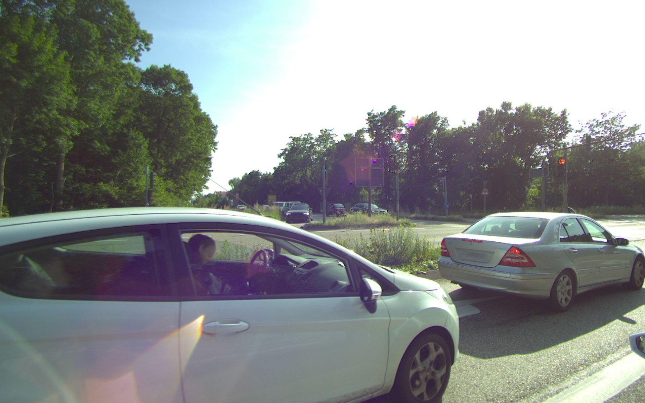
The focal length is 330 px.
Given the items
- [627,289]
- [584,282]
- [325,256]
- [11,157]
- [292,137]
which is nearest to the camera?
[325,256]

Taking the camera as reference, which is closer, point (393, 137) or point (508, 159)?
point (508, 159)

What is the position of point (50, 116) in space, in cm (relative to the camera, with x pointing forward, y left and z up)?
(2659, 2207, 676)

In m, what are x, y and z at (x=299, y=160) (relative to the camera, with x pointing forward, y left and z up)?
(67.34, 5.17, 8.55)

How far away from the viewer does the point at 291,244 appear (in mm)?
3461

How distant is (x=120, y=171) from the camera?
43.9 meters

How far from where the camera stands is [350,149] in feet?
183

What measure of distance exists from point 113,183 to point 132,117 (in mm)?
12081

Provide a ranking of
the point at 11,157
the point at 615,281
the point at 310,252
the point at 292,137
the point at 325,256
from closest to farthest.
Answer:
the point at 325,256
the point at 310,252
the point at 615,281
the point at 11,157
the point at 292,137

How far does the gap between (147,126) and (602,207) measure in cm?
6539

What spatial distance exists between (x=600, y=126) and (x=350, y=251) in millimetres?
61943

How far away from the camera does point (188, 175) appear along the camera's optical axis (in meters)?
50.5

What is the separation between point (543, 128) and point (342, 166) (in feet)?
95.8

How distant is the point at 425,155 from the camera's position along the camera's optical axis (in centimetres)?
4832

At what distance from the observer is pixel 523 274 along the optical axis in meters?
4.49

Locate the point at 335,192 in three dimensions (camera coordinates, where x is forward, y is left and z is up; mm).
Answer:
(64852, -2125, 2174)

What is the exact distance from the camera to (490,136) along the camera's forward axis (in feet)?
146

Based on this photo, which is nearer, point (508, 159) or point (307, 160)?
point (508, 159)

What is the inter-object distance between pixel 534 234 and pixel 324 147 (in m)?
61.4

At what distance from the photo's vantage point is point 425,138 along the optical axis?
46.8m

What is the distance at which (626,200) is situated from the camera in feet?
162

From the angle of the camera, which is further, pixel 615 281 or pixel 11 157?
pixel 11 157

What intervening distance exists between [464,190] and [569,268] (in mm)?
47055
